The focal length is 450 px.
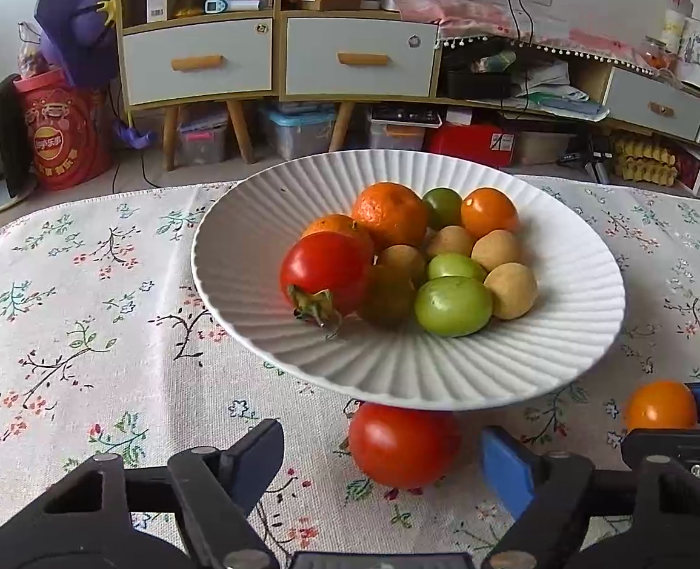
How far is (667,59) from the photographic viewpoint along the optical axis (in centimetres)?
115.4

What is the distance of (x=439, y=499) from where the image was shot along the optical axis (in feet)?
0.495

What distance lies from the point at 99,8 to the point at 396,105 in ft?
2.686

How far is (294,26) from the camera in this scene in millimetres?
909

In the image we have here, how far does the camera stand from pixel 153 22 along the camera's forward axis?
0.839 metres

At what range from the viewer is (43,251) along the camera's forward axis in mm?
267

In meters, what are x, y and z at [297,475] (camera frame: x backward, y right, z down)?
(-0.158, -0.021, 0.071)

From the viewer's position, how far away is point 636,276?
0.276 metres

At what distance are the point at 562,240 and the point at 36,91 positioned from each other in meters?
1.231

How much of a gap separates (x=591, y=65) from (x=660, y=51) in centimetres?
41.9

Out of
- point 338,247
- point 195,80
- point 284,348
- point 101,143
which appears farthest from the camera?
point 101,143

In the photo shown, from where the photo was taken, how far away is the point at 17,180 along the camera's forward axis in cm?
98.0

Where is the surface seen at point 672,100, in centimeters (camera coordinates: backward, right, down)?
(-109.0, 101.0, -62.3)

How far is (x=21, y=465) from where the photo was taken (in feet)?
0.480

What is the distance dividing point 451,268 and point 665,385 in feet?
0.363

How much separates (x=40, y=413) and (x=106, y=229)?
0.507 ft

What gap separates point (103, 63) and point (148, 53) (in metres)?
0.171

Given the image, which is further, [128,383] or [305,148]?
[305,148]

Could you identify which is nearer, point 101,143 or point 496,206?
point 496,206

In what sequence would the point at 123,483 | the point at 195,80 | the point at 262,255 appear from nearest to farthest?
the point at 123,483, the point at 262,255, the point at 195,80

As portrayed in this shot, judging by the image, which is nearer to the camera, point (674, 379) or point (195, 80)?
point (674, 379)

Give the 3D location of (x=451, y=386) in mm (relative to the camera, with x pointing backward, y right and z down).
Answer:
(-145, 33, 34)

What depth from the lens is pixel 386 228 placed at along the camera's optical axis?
0.225 meters
